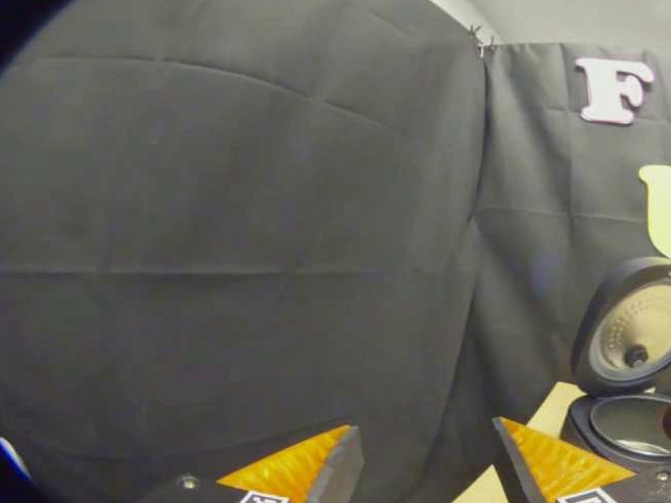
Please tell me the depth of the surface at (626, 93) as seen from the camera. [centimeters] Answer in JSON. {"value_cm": 68.2}
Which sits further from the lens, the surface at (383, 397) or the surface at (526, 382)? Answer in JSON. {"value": "surface at (526, 382)"}
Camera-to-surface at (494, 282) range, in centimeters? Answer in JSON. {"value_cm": 96.0}
